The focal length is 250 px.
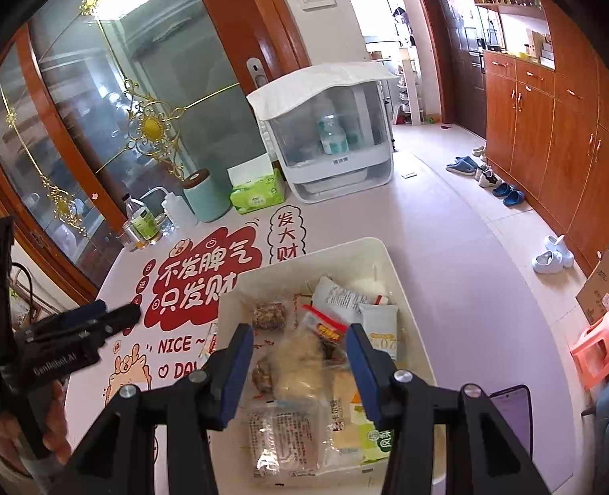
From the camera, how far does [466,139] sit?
2.051 m

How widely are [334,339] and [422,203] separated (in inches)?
14.25

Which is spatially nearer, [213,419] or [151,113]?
[213,419]

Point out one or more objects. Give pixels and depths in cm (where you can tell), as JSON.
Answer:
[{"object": "tray", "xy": [362, 244], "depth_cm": 33.8}, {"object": "snacks", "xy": [298, 374], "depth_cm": 25.4}, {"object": "phone", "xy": [512, 414]}]

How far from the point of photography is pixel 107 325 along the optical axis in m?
0.126

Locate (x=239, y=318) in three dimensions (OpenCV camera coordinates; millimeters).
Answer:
(-98, 107, 350)

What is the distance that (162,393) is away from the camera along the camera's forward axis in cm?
6.4

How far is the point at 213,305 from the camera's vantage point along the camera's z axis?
1.469 feet

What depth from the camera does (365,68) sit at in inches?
15.28

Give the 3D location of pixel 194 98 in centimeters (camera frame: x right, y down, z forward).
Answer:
(-30.0, -42.1, 54.0)

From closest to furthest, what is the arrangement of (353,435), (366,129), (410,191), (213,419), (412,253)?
(213,419) → (353,435) → (412,253) → (366,129) → (410,191)

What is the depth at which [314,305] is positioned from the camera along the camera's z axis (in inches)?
12.86

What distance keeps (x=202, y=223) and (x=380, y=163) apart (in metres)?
0.527

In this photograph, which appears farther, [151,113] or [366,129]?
[151,113]

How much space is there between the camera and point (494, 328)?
0.260 m

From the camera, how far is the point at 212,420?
0.193 ft

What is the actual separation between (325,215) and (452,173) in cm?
173.0

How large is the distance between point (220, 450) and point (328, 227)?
43.8 cm
